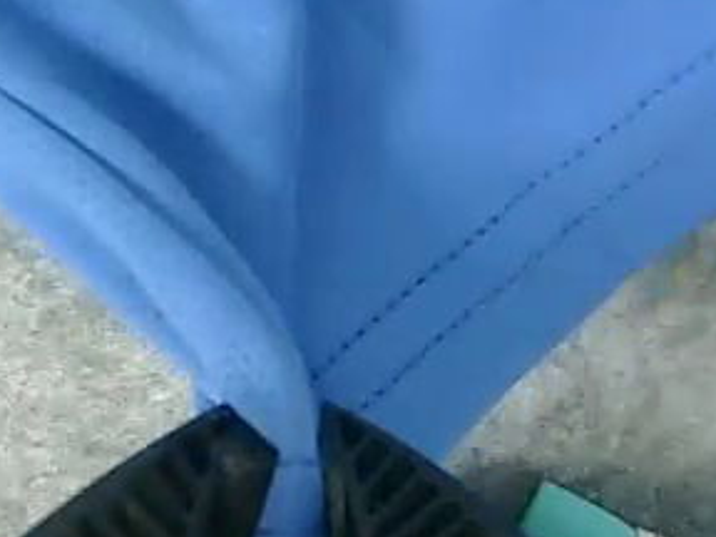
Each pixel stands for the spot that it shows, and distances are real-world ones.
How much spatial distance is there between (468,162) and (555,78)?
0.63 inches

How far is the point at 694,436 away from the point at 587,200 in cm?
6.2

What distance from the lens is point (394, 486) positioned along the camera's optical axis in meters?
0.120

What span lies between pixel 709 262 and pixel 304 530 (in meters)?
0.084

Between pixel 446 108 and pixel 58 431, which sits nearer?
pixel 446 108

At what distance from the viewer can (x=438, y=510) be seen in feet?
0.368

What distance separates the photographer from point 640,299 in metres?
0.179

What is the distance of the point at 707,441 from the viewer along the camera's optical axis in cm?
19.1

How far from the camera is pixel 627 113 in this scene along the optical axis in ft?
0.485

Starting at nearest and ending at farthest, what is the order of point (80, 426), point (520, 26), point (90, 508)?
point (90, 508)
point (520, 26)
point (80, 426)

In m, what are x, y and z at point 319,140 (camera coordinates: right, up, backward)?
(-0.005, 0.017, -0.150)

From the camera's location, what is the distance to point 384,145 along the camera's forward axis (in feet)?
0.492

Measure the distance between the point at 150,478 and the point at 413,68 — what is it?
64 millimetres

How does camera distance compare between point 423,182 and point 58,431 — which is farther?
point 58,431

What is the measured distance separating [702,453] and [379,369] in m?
0.070

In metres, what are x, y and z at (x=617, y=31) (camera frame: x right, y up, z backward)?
(0.034, 0.031, -0.145)

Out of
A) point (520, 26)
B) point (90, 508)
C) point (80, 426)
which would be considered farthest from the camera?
point (80, 426)

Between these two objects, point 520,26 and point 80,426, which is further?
point 80,426

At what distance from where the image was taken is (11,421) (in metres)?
0.202

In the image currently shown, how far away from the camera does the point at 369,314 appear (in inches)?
6.04

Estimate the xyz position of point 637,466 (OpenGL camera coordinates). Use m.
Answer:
(0.049, -0.034, -0.195)

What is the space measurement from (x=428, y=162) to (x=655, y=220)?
3.2 centimetres

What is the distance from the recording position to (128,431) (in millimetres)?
202
